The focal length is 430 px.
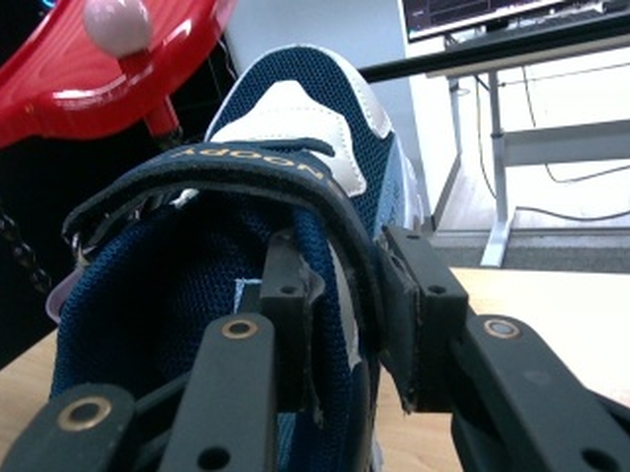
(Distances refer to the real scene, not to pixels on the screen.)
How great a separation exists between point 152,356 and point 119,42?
15.2cm

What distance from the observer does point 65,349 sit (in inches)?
3.89

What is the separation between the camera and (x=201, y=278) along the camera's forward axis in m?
0.117

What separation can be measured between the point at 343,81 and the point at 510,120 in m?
1.715

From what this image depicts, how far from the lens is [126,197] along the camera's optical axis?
0.097m

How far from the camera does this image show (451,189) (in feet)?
7.170

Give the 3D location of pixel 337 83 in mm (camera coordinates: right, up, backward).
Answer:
(8, 56, -158)

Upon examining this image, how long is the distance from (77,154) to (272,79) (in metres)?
1.378

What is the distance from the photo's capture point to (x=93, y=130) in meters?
0.221

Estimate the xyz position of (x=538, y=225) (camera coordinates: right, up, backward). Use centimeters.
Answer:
(89.1, 4.3, -171.4)

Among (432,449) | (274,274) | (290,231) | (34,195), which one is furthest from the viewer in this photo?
(34,195)

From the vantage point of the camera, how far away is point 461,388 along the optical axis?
0.237 feet

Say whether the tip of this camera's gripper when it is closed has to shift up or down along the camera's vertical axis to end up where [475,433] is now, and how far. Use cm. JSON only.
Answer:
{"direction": "down", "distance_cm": 2.3}

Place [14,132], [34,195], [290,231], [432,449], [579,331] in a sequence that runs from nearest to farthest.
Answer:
[290,231]
[14,132]
[432,449]
[579,331]
[34,195]

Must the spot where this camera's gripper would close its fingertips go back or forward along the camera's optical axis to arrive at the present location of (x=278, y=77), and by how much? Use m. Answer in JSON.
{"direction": "forward", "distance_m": 0.053}

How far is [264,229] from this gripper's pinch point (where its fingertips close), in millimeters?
23

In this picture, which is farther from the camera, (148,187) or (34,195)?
(34,195)

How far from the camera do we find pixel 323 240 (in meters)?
0.096

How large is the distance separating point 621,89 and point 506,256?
1042 millimetres

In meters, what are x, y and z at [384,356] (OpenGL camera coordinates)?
(0.016, -0.027, -0.096)

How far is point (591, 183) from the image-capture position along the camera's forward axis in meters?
1.887

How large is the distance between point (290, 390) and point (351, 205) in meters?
0.040

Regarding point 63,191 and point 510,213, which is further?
point 510,213

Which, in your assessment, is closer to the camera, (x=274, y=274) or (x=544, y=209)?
(x=274, y=274)

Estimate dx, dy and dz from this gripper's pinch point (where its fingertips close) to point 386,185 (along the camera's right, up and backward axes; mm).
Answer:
(17, 25, -28)

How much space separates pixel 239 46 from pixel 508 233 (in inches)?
53.22

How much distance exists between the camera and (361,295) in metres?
0.095
